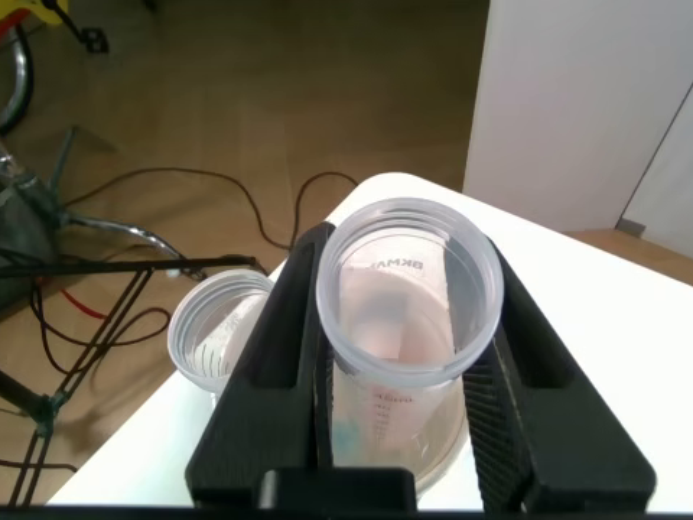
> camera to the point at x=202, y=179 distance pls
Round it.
around 150 cm
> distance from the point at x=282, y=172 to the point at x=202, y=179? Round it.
around 26 cm
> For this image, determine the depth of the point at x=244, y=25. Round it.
around 212 cm
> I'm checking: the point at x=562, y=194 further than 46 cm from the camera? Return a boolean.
true
